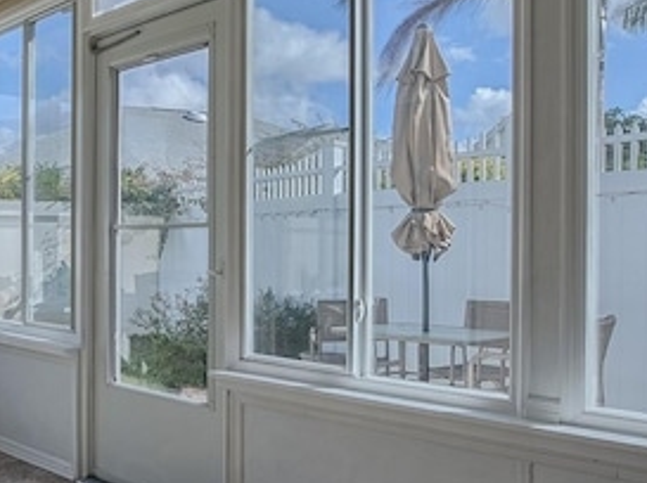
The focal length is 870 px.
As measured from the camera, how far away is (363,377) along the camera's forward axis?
3.14 m

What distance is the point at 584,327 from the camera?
102 inches

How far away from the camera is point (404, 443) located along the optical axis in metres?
2.91

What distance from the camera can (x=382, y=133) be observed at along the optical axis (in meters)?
3.15

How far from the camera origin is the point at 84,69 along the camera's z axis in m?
4.43

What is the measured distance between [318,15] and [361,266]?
97 centimetres

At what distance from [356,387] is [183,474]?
3.73 ft

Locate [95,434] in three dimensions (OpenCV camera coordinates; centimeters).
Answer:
(-116, 99, 432)

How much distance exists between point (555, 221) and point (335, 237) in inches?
35.3

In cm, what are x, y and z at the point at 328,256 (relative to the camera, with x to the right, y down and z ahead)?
(1, 6, 330)

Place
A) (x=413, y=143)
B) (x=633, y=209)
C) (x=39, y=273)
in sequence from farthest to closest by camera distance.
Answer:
1. (x=39, y=273)
2. (x=413, y=143)
3. (x=633, y=209)

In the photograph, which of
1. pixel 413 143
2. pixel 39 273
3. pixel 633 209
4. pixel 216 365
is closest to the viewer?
pixel 633 209

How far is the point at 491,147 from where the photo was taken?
112 inches

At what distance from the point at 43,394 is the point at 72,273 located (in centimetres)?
70

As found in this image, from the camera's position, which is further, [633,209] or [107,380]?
[107,380]

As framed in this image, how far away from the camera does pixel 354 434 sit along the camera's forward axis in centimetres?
306

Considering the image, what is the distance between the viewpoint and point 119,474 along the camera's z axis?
4.18 meters

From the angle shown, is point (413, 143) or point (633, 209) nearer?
point (633, 209)

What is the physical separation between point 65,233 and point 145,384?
109cm

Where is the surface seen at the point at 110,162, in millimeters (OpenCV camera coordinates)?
(-1082, -401, 4331)

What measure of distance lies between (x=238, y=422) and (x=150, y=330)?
817mm

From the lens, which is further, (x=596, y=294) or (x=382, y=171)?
(x=382, y=171)

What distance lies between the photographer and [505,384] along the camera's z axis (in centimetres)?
276
